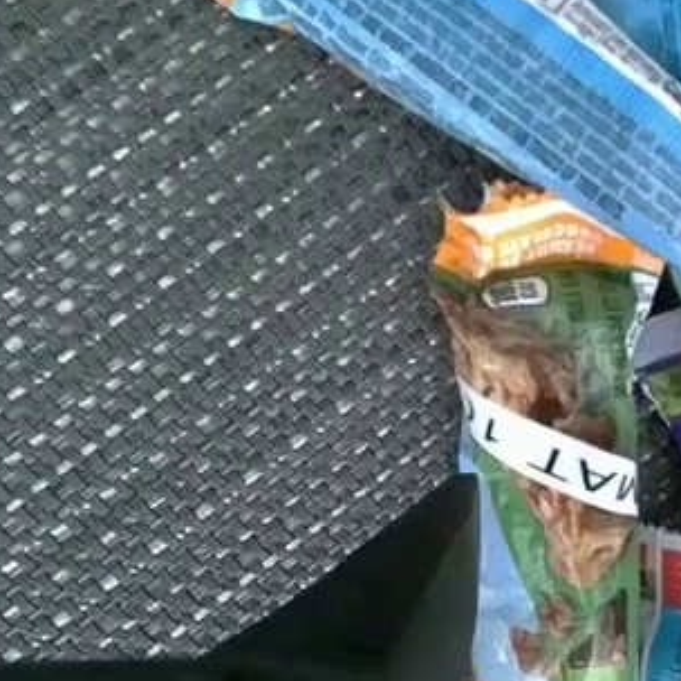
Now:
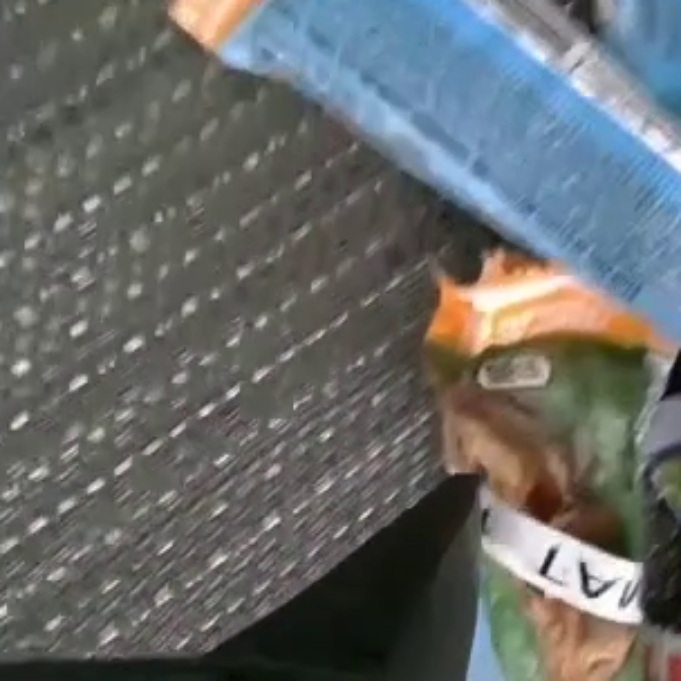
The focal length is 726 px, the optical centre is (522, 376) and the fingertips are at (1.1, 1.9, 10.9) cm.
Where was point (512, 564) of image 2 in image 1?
[519, 465]
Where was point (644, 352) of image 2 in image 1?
[631, 273]
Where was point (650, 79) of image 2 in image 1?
[630, 16]
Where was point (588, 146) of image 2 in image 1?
[573, 81]
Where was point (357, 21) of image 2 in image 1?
out of view
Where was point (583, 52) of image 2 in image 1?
out of view
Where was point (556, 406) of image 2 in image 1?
[555, 323]
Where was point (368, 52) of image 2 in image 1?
out of view
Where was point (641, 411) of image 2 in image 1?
[631, 325]
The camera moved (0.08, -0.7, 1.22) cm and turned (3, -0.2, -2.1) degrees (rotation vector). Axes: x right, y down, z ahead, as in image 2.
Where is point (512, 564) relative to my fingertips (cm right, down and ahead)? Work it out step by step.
Match in image 1: (519, 465)
Lens distortion: small
Corrected for the turn = (519, 465) rotated by (-3, 0.2, 2.1) degrees = (518, 504)
Shift in y = 504 - 564 = -60 px
Pixels from centre = 504 - 376 = 128 px
Depth = (focal length · move down - pixels from centre · move ahead) / shift = (726 · (-0.7) - 128 · 1.22) / (-60) = (-508.2 - 156.16) / (-60) = -664.36 / (-60) = 11.1 cm
Right of the camera = (x - centre x) · depth / focal length = (512 - 522) · 11.1 / 726 = -0.2 cm
Down from the camera = (y - centre y) · depth / focal length = (564 - 376) · 11.1 / 726 = 2.9 cm
Offset = (right, down, depth) - fingertips = (-0.2, 2.9, 11.1) - (1.1, 1.9, 10.9) = (-1.3, 1.0, 0.2) cm
Between the fingers? maybe
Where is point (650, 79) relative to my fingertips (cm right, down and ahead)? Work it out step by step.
Match in image 1: (630, 16)
Lens distortion: small
Corrected for the turn = (630, 16) rotated by (-3, 0.2, 2.1) degrees = (642, 66)
Shift in y = 66 - 79 = -13 px
Pixels from centre = 66 - 376 = -310 px
Depth = (focal length · move down - pixels from centre · move ahead) / shift = (726 · (-0.7) - (-310) · 1.22) / (-13) = (-508.2 - (-378.2)) / (-13) = -130 / (-13) = 10.0 cm
Right of the camera = (x - centre x) · depth / focal length = (650 - 522) · 10.0 / 726 = 1.8 cm
Down from the camera = (y - centre y) · depth / focal length = (79 - 376) · 10.0 / 726 = -4.1 cm
Offset = (right, down, depth) - fingertips = (1.8, -4.1, 10.0) - (1.1, 1.9, 10.9) = (0.7, -6.0, -0.9) cm
Between the fingers? no
